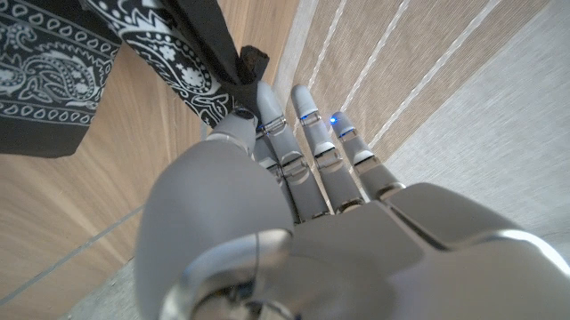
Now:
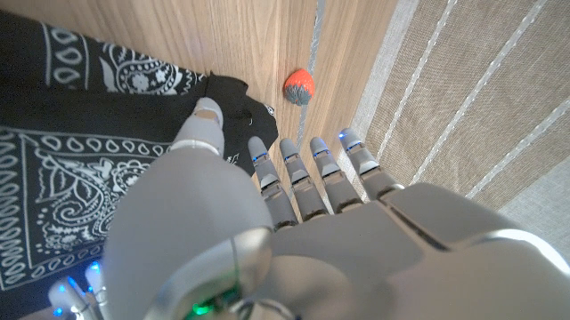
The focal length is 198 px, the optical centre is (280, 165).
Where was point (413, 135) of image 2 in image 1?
[333, 81]
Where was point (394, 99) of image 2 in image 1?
[319, 38]
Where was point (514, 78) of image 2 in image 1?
[415, 24]
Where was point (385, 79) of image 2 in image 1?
[312, 13]
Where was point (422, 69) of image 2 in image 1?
[345, 5]
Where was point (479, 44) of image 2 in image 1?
out of view
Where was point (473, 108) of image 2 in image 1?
[382, 53]
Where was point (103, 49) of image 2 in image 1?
out of view
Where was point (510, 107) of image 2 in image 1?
[409, 54]
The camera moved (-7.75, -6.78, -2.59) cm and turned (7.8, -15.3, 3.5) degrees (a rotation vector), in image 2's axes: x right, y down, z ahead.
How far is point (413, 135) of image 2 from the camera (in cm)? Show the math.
Same point in image 1: (333, 81)
Lens distortion: small, but non-square pixels can throw off triangulation
Estimated depth ≈ 48.1 cm
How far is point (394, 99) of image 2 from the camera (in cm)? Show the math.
Same point in image 1: (319, 38)
Lens distortion: small, but non-square pixels can throw off triangulation
Estimated depth ≈ 47.7 cm
